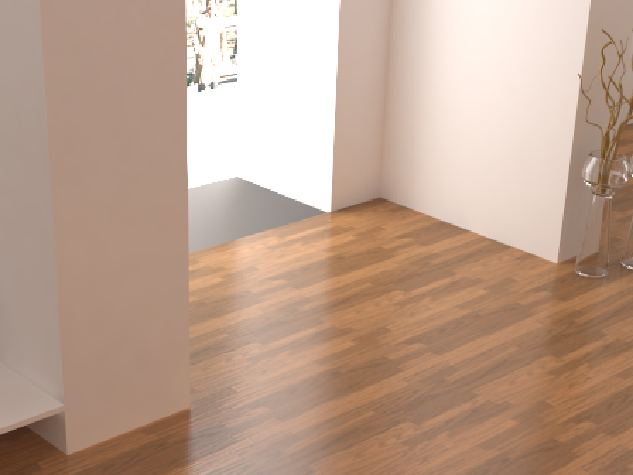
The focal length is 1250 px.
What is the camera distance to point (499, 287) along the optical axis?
5.40 metres

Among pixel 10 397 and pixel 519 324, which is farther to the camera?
pixel 519 324

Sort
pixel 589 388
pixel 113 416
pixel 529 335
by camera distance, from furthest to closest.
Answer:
pixel 529 335 → pixel 589 388 → pixel 113 416

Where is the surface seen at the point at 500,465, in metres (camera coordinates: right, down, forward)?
(0.60, 0.74, 4.03)

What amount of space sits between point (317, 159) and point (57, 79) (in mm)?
2709

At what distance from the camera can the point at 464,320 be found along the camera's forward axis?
5.07 m

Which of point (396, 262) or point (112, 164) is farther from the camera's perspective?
point (396, 262)

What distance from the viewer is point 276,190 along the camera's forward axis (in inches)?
255

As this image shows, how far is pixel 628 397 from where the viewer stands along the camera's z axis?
4500 mm

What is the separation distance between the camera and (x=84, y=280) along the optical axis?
385 centimetres

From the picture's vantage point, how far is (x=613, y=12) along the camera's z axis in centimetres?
540

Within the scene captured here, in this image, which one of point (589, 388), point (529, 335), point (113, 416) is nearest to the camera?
point (113, 416)

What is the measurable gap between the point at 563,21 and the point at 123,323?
2.46m

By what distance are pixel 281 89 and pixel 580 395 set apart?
2463 millimetres

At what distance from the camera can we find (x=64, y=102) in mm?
3625

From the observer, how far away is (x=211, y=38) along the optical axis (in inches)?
321

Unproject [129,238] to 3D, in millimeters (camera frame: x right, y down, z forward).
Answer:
(-584, 4, 3928)

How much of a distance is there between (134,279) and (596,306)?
2.17 m

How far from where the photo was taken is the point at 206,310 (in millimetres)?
5077

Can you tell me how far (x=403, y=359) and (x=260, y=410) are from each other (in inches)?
26.6

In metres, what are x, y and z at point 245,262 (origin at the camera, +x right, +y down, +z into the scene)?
(-0.32, 0.11, 5.56)

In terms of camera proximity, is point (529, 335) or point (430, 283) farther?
point (430, 283)

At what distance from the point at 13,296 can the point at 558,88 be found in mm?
2624
